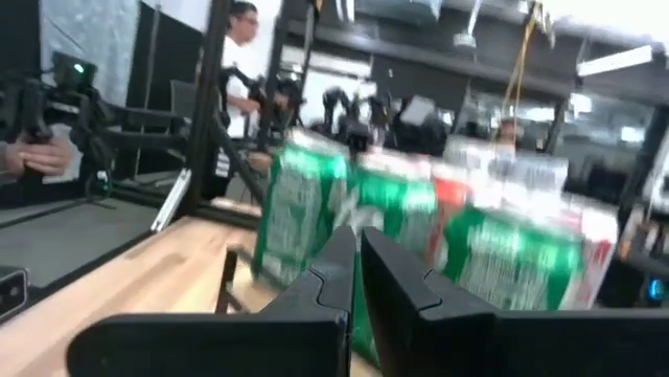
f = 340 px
[request] Tell me the distance between the camera and the green soda can at pixel (309, 167). I need it in inches. A rough figure will do.
[reply] 10 inches
[request] Tell me how wide the green soda can at pixel (309, 167) is. I need it in inches. A rough figure will do.
[reply] 2 inches
[request] Roughly how long would you say the green soda can at pixel (309, 167) is (inches)? A rough figure will do.
[reply] 5 inches
